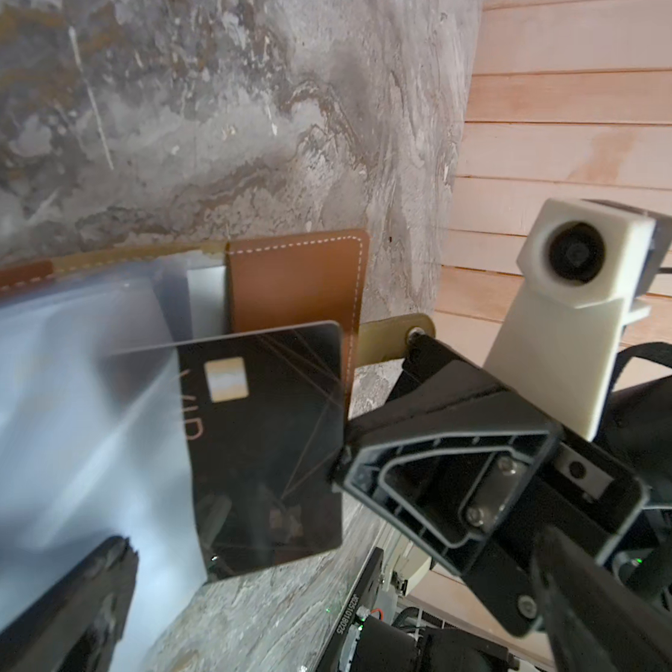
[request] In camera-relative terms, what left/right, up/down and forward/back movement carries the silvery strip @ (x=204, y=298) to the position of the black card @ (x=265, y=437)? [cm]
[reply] 1.7 centimetres to the right, 3.5 centimetres down, 0.1 centimetres back
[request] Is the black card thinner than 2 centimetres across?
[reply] no
